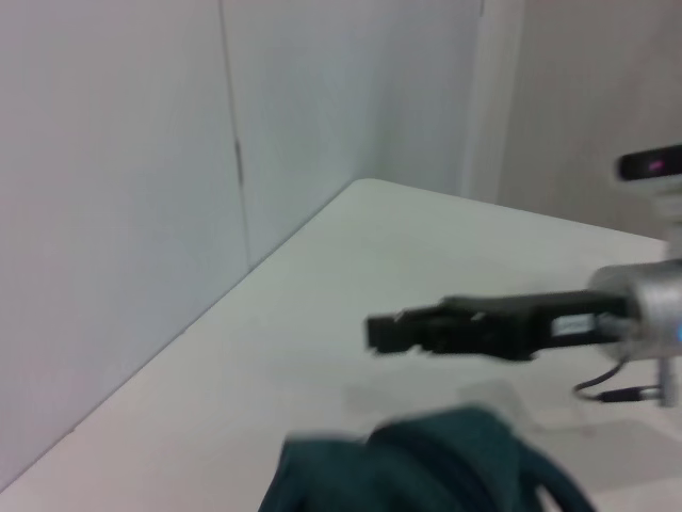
How far is the point at (255, 317) from where the picture was taken, in m? Number only. -> 0.606
What's the 3D distance the point at (90, 497) to the pale wall at (128, 213), in m? Number only. -> 0.197
For the log: distance between the point at (535, 86) and the point at (255, 317), in m? Number only. -> 0.935
Checking: how far is the pale wall at (128, 213) from my camera right now, in m? Number only. -> 0.476
